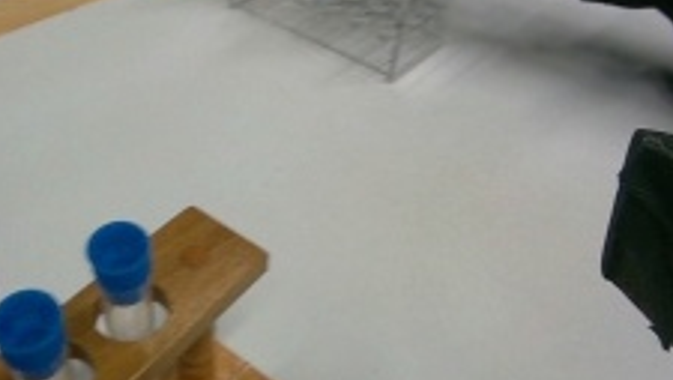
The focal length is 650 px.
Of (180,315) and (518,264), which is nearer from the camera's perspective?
(180,315)

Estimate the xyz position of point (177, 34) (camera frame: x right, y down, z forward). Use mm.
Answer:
(-120, -117, 473)

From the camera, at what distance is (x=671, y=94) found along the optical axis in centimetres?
49.3

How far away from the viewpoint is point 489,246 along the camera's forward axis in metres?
0.356

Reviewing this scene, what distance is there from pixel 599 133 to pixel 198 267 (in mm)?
325

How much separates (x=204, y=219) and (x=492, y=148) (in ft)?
0.797

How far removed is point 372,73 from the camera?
0.466 metres

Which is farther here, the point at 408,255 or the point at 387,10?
the point at 387,10

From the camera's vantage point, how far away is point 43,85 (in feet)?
1.329

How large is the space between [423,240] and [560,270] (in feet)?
0.223

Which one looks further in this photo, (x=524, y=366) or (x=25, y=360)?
(x=524, y=366)

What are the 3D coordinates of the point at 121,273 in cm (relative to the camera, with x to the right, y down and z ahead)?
(-5.4, 2.1, 15.9)

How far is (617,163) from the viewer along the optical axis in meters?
0.426

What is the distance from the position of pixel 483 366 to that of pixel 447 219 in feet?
0.291

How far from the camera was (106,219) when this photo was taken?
1.079ft

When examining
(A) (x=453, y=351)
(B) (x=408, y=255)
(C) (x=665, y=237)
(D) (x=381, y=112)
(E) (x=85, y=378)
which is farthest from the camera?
(D) (x=381, y=112)

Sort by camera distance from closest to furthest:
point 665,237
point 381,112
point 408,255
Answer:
point 665,237 < point 408,255 < point 381,112

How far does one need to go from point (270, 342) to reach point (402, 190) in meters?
0.128

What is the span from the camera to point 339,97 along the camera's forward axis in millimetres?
440

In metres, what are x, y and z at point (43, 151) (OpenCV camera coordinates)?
(-0.171, -0.022, 0.359)

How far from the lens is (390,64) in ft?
1.498

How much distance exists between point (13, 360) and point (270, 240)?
0.659ft

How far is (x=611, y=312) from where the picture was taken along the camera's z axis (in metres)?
0.337
